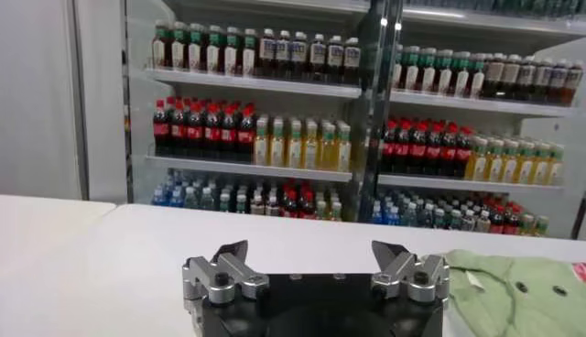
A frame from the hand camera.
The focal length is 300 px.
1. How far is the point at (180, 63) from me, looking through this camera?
1237 mm
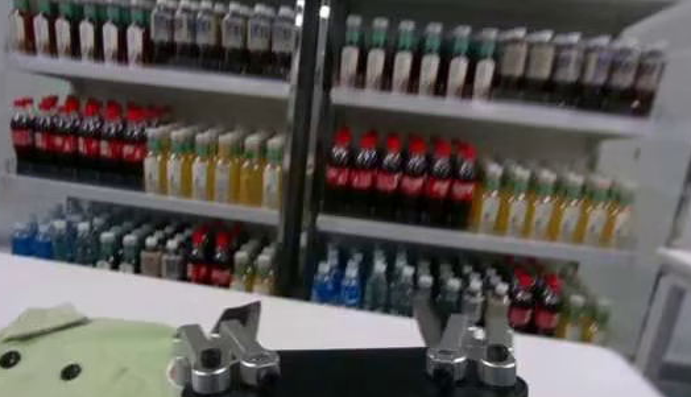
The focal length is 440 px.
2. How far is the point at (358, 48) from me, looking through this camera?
1233 mm
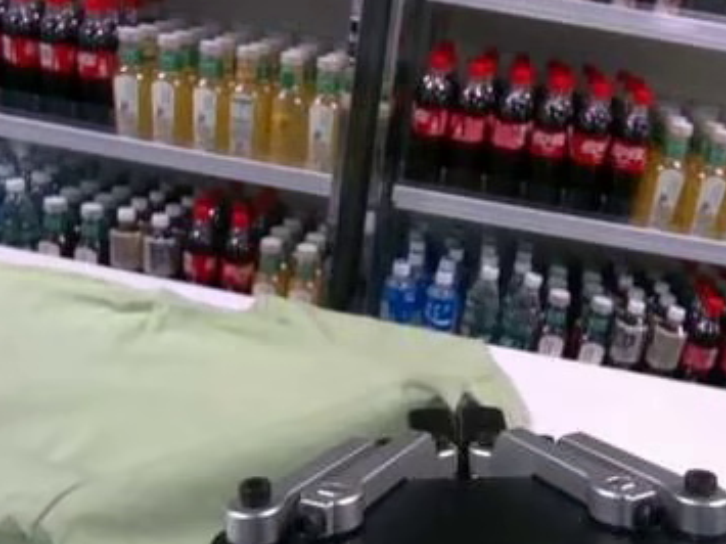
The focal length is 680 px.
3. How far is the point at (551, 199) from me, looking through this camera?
1200 mm
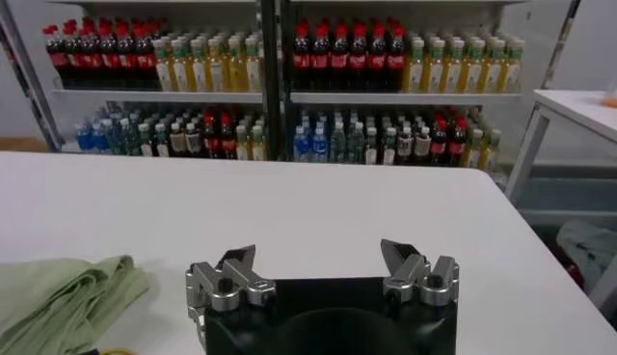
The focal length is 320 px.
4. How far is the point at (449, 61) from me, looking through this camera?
1182 mm
